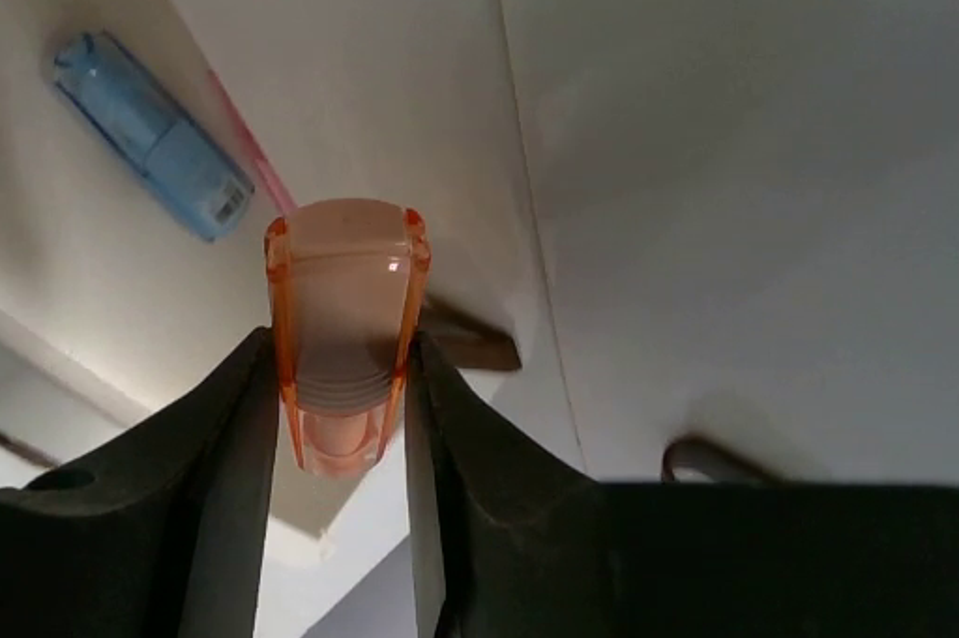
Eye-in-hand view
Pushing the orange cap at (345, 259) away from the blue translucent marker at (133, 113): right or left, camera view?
right
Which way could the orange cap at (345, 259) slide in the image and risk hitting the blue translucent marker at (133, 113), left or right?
left
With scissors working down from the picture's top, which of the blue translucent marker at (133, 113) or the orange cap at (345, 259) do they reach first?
the blue translucent marker
